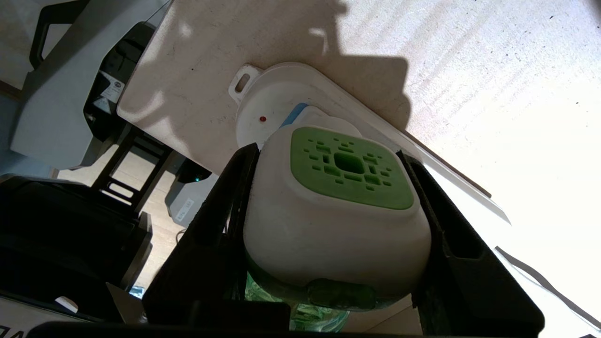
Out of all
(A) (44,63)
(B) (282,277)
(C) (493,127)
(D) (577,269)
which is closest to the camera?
(B) (282,277)

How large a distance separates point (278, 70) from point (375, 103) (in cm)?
5.5

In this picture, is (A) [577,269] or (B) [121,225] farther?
(B) [121,225]

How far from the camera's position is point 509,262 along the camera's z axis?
22.2 cm

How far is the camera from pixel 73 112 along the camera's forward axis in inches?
28.65

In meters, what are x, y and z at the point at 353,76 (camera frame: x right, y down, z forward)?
(0.026, -0.048, 0.153)

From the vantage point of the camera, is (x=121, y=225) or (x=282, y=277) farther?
(x=121, y=225)

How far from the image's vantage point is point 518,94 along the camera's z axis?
158mm

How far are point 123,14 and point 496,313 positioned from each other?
738mm

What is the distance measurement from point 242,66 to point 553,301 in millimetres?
298

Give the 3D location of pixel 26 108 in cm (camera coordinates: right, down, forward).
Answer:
(-66.3, -15.1, 72.5)

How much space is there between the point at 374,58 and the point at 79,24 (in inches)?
28.44

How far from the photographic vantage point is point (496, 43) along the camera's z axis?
5.67 inches

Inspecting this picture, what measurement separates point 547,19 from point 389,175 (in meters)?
0.123

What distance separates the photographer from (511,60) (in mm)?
148

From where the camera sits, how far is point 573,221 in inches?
7.86

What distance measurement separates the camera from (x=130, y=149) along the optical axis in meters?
0.840

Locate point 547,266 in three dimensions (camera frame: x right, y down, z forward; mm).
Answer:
(182, 71, 222)

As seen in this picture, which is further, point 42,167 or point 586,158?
point 42,167

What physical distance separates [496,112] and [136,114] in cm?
19.6

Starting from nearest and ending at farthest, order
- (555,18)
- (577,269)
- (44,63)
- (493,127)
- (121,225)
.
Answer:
(555,18) → (493,127) → (577,269) → (121,225) → (44,63)

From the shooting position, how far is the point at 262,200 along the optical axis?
78 mm

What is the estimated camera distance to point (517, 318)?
63 mm
